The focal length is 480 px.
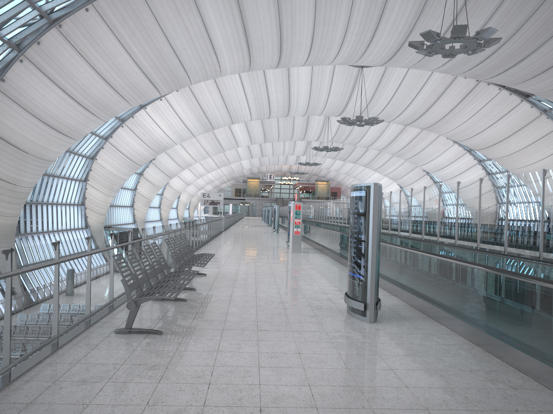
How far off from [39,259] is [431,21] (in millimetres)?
27433

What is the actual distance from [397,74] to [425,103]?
16.7ft

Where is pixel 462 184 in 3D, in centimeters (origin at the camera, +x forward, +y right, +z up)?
(972, 378, 45)

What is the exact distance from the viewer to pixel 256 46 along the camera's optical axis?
93.5 ft

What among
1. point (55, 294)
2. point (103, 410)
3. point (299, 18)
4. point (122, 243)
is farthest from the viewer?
point (299, 18)

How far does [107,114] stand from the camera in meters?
30.3

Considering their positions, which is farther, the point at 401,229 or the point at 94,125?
the point at 94,125

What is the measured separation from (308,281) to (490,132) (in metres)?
43.2

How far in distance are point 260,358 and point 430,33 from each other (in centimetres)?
1947

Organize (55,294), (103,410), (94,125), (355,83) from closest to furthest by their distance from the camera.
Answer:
(103,410) → (55,294) → (94,125) → (355,83)

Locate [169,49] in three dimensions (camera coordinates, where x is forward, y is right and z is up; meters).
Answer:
(26.72, -5.98, 8.81)

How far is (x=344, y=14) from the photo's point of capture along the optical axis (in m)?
26.5

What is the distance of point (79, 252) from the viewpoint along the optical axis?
18.3 feet

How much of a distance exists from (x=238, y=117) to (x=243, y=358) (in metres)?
44.7

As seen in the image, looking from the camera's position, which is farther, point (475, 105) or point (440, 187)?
point (475, 105)

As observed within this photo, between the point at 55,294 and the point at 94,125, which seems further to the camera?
the point at 94,125

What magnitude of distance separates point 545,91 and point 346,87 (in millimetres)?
16509

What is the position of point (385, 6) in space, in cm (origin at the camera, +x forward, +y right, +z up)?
(2605, 595, 1094)

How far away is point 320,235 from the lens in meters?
19.0

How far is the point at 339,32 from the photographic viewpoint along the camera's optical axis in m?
28.1

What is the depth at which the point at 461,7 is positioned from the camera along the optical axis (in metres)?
26.1

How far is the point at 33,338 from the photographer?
446cm

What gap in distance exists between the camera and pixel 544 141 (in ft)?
149
